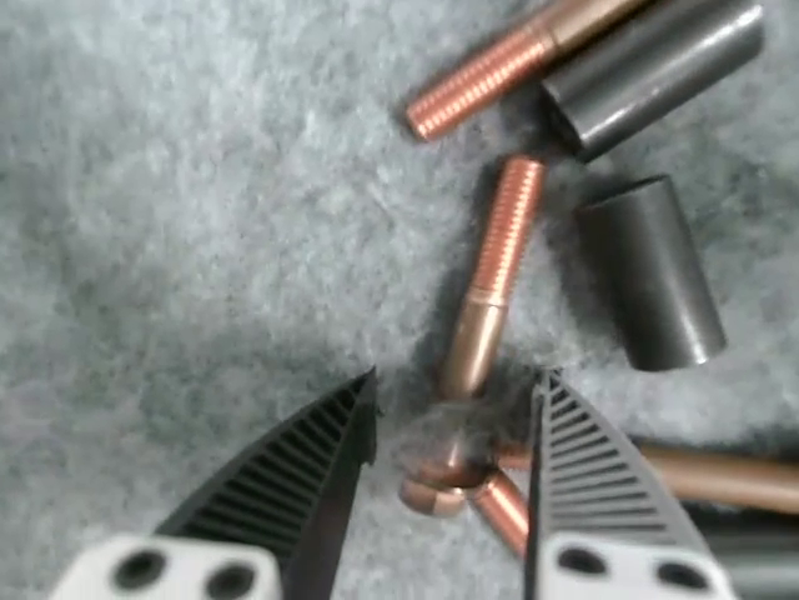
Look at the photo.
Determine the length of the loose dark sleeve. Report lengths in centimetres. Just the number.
3.5
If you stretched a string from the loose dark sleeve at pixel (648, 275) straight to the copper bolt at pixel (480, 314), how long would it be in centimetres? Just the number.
3.2
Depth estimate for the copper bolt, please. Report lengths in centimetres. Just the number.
11.3
